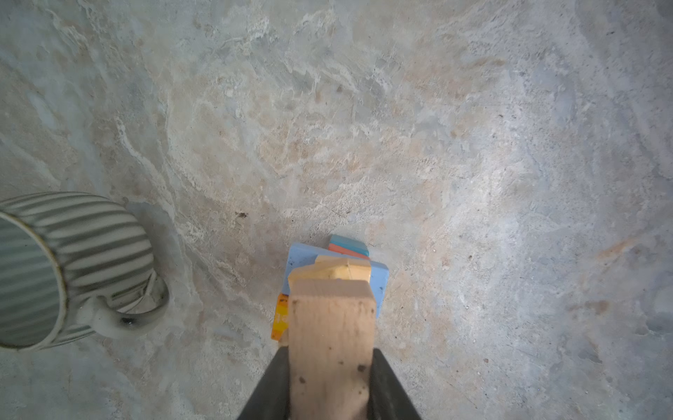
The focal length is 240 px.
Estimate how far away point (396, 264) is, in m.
0.197
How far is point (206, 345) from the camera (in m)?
0.221
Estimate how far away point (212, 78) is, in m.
0.193
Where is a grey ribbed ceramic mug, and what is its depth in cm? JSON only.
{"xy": [55, 268], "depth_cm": 13.6}
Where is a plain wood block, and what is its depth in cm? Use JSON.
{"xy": [332, 345], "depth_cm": 8.0}
